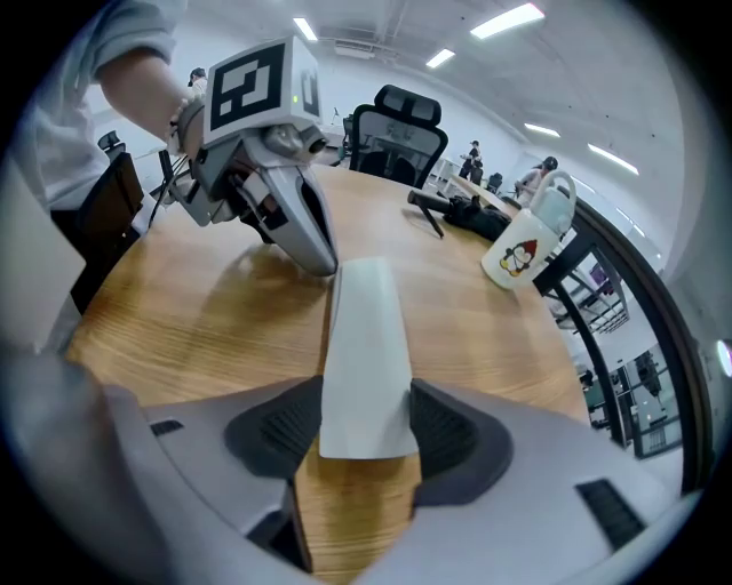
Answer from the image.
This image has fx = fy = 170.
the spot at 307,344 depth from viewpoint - 5.2 in
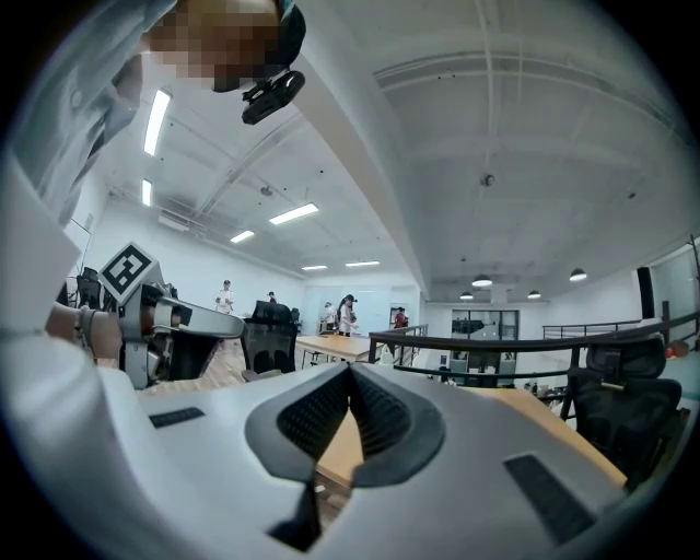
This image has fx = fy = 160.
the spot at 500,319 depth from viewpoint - 180.2 in
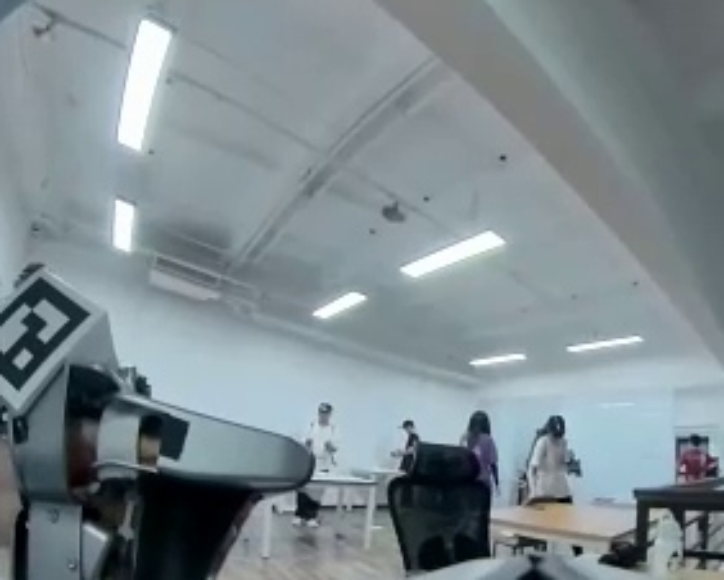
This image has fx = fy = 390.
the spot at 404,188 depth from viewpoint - 158.7 in
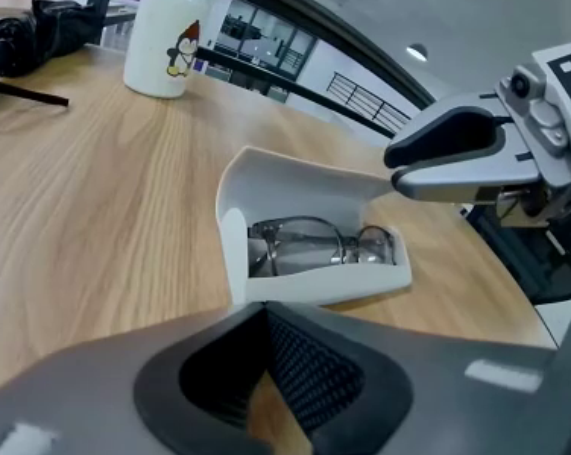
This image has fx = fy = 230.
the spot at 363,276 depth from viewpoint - 6.4 in
